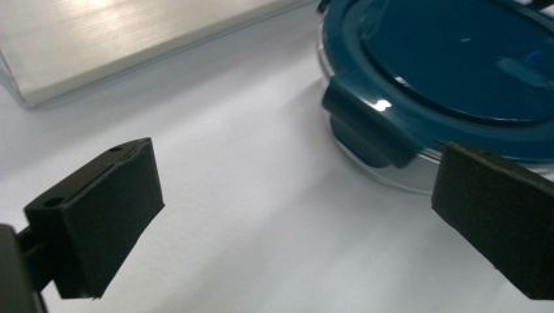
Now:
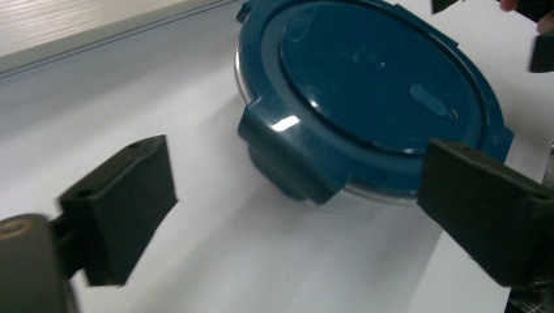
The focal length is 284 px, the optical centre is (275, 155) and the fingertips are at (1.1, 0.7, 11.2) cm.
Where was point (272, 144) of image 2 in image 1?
[355, 110]
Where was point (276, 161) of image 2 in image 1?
[358, 127]
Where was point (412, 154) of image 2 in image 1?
[504, 122]
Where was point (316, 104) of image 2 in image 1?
[398, 76]
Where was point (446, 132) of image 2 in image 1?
[544, 102]
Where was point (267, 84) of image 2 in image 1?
[349, 59]
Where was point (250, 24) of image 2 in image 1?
[332, 10]
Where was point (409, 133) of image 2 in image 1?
[499, 103]
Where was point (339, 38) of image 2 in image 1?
[421, 17]
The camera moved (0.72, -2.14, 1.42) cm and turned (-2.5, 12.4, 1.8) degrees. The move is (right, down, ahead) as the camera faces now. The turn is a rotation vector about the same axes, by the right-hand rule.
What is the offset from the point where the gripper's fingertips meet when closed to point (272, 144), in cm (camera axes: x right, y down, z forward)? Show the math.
In image 1: (355, 110)
Lens distortion: small
Without the rotation = (355, 110) rotated by (2.5, -12.4, -1.8) degrees = (290, 98)
Disparity in y = 98 − 144 = -46 px
Pixels from centre = 98 − 155 = -57 px
Depth = (focal length × move down − pixels from centre × move ahead) ÷ disparity = (284 × (-2.14) − (-57) × 1.42) ÷ (-46) = (-607.76 − (-80.94)) ÷ (-46) = -526.82 ÷ (-46) = 11.5 cm
Right of the camera = (x − centre x) × depth ÷ focal length = (272 − 275) × 11.5 ÷ 284 = -0.1 cm
Down from the camera = (y − centre y) × depth ÷ focal length = (144 − 155) × 11.5 ÷ 284 = -0.4 cm
From the fingertips = (right, down, depth) − fingertips = (-0.1, -0.4, 11.5) − (1.1, 0.7, 11.2) = (-1.2, -1.1, 0.3) cm
Between the fingers? maybe
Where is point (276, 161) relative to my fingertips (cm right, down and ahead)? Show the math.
In image 1: (358, 127)
Lens distortion: small
Without the rotation = (358, 127) rotated by (2.5, -12.4, -1.8) degrees = (294, 114)
Disparity in y = 114 − 161 = -47 px
Pixels from centre = 114 − 155 = -41 px
Depth = (focal length × move down − pixels from centre × move ahead) ÷ disparity = (284 × (-2.14) − (-41) × 1.42) ÷ (-47) = (-607.76 − (-58.22)) ÷ (-47) = -549.54 ÷ (-47) = 11.7 cm
Right of the camera = (x − centre x) × depth ÷ focal length = (276 − 275) × 11.7 ÷ 284 = 0.0 cm
Down from the camera = (y − centre y) × depth ÷ focal length = (161 − 155) × 11.7 ÷ 284 = 0.2 cm
From the fingertips = (right, down, depth) − fingertips = (0.0, 0.2, 11.7) − (1.1, 0.7, 11.2) = (-1.1, -0.5, 0.5) cm
Between the fingers? maybe
